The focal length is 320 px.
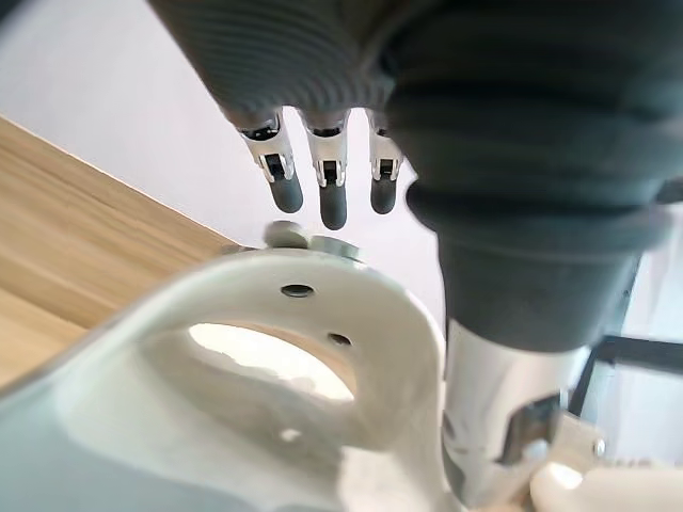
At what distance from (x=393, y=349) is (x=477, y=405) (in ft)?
0.133

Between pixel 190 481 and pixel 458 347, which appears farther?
pixel 190 481

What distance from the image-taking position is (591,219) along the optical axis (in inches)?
1.68

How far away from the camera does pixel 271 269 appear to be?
84mm

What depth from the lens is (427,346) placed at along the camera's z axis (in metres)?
0.093

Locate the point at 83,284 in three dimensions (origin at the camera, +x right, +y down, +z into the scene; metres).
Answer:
(-0.121, 0.009, 0.145)

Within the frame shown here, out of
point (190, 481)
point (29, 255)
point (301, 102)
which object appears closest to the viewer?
point (301, 102)

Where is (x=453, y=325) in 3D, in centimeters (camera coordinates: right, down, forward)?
(1.9, 1.2, 6.1)

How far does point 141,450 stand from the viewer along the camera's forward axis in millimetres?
87

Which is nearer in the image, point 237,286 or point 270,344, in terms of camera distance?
point 237,286

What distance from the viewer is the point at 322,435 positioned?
12.0 cm

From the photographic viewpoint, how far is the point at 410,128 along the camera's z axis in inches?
1.79

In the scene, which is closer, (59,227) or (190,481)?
(190,481)

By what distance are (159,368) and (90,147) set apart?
156 millimetres

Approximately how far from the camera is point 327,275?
0.284ft

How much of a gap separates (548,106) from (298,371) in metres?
0.124

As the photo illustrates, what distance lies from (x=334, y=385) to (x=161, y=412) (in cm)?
6.4

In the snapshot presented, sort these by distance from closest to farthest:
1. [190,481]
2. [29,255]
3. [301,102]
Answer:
[301,102]
[190,481]
[29,255]

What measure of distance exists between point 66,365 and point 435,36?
113 millimetres

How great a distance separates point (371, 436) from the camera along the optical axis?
123mm

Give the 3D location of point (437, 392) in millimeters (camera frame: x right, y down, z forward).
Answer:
(27, 40, 101)

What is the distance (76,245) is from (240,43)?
0.155 metres

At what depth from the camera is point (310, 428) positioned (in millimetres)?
120
